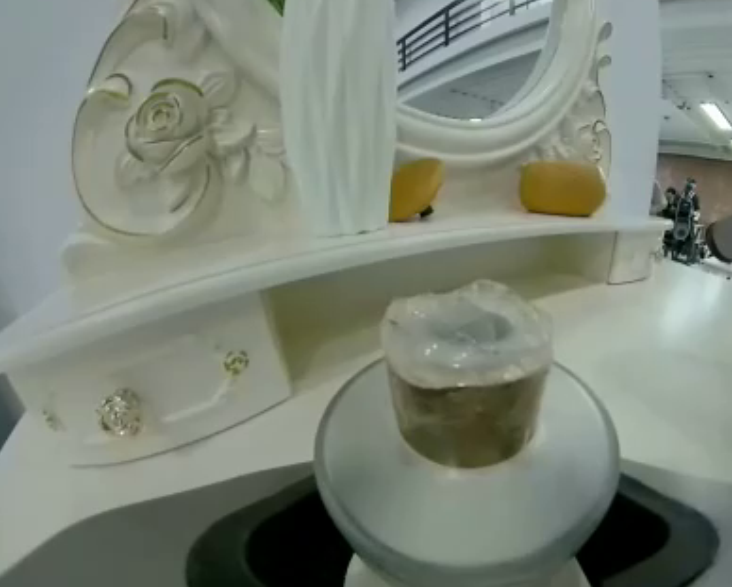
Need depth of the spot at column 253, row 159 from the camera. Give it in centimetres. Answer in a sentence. The spot at column 253, row 159 has a depth from the camera of 23 cm.
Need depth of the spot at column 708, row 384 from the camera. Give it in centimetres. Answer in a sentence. The spot at column 708, row 384 has a depth from the camera of 10 cm.
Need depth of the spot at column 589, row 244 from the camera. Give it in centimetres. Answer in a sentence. The spot at column 589, row 244 has a depth from the camera of 29 cm.
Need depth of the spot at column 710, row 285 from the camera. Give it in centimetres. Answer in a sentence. The spot at column 710, row 285 has a depth from the camera of 24 cm.
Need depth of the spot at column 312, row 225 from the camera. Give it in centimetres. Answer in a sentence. The spot at column 312, row 225 has a depth from the camera of 18 cm.
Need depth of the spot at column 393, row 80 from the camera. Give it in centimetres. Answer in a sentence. The spot at column 393, row 80 has a depth from the camera of 16 cm.
